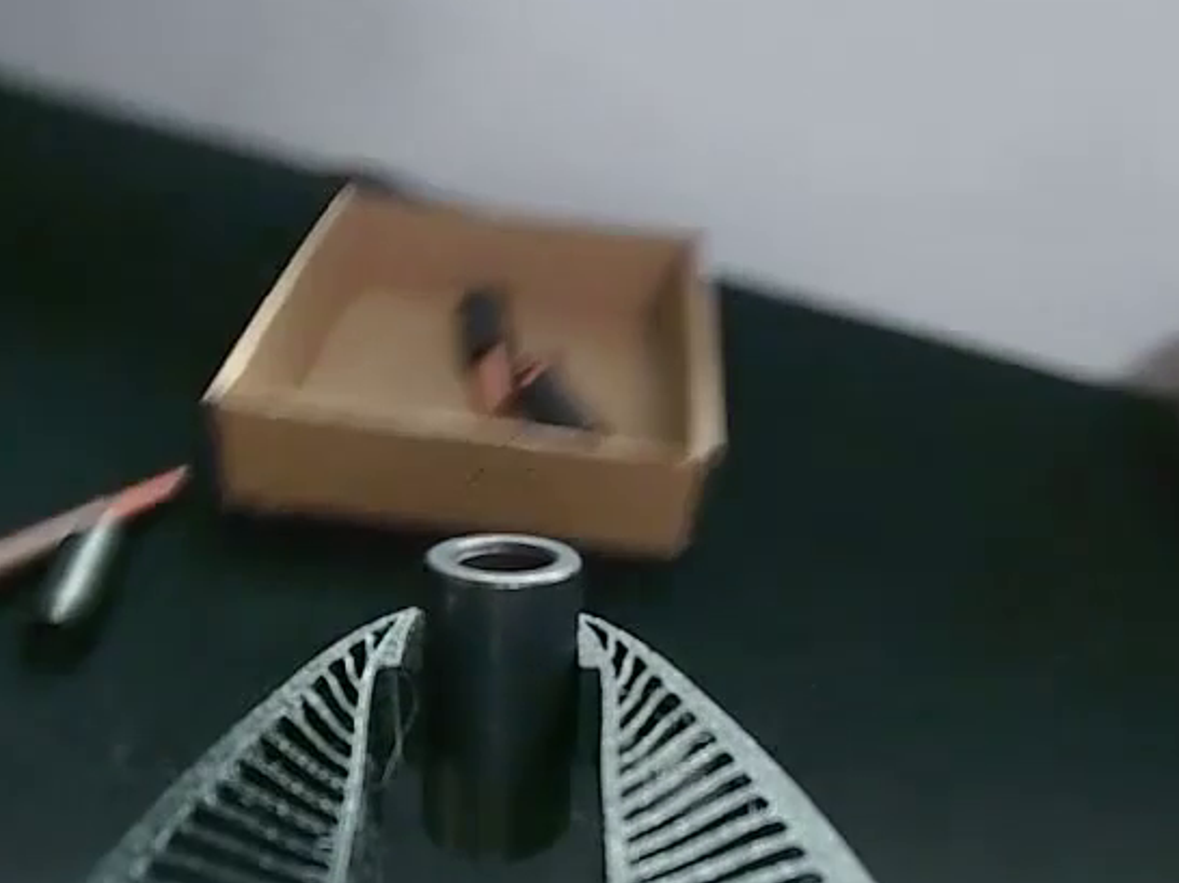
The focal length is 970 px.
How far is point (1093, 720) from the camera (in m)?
0.274
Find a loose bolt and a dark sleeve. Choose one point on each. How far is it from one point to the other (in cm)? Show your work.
Loose bolt: pixel (80, 573), depth ~ 26.5 cm
Dark sleeve: pixel (497, 698), depth ~ 12.1 cm
Offset in the image plane ~ 12.2 cm
Depth offset = 26.5 - 12.1 = 14.4 cm
Straight-line distance = sqrt(offset in the image plane**2 + depth offset**2) = sqrt(12.2**2 + 14.4**2) = 18.9 cm
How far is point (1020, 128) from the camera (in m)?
0.397
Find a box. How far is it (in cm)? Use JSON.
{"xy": [471, 491], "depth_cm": 30.0}
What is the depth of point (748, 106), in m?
0.428
